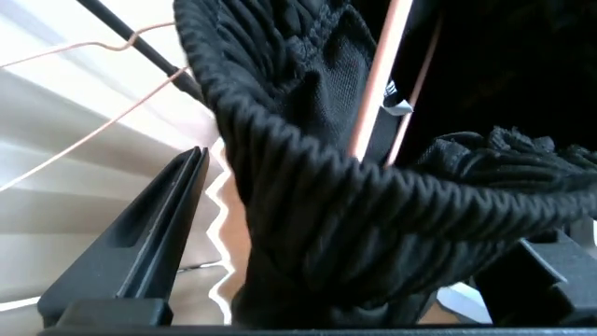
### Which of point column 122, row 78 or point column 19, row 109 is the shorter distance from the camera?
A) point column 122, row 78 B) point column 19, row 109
B

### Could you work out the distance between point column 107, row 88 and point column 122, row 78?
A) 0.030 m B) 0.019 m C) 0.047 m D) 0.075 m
C

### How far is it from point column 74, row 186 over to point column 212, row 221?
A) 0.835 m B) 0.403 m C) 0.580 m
C

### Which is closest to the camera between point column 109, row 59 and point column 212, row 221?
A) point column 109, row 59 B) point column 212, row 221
A

